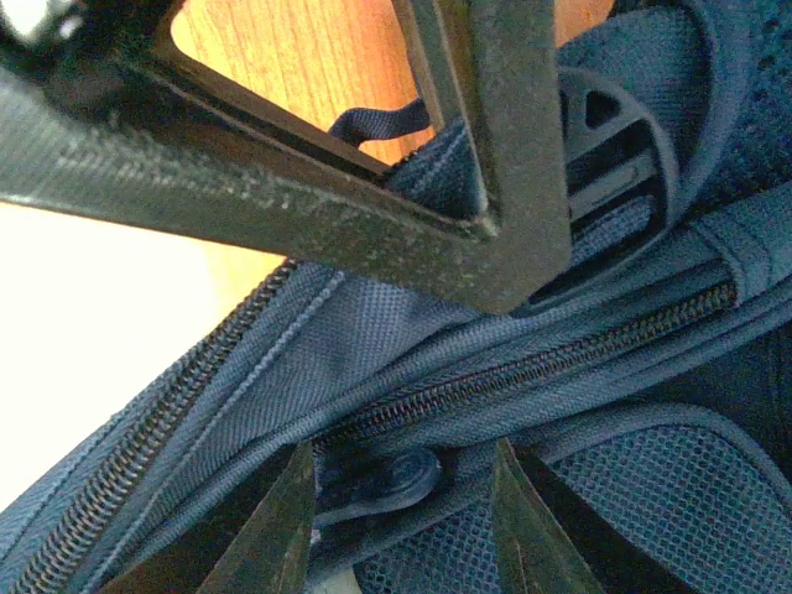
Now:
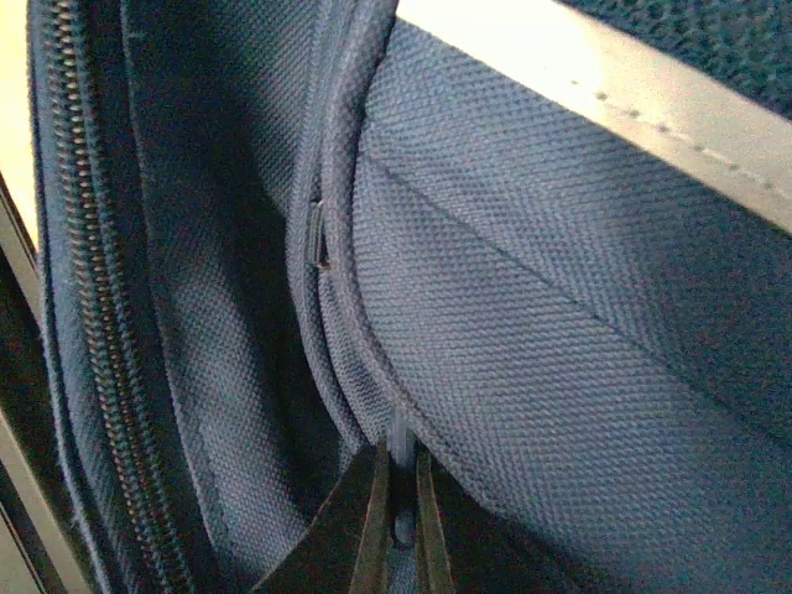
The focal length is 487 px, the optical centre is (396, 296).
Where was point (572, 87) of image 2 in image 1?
out of view
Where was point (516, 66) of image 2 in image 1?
out of view
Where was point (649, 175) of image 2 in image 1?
out of view
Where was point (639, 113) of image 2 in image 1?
out of view
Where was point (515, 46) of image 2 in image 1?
out of view
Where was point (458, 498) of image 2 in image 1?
on the gripper
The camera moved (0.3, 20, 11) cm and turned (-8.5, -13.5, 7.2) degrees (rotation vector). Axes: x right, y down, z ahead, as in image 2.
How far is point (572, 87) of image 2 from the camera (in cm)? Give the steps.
In image 1: out of view, so can't triangulate
Depth ~ 6.0 cm
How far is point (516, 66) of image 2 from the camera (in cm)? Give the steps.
In image 1: out of view, so can't triangulate
Depth ~ 6.2 cm
